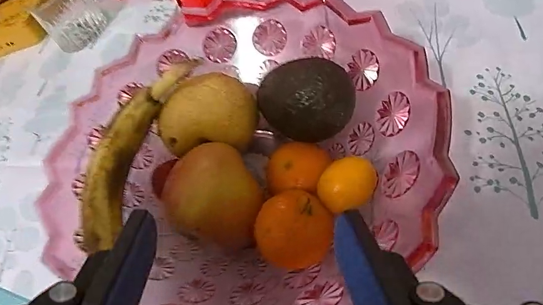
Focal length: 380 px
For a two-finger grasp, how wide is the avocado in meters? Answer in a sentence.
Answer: I'd say 0.062 m.
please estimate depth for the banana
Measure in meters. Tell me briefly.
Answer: About 0.245 m from the camera.
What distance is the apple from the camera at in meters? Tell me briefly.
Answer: Around 0.208 m.
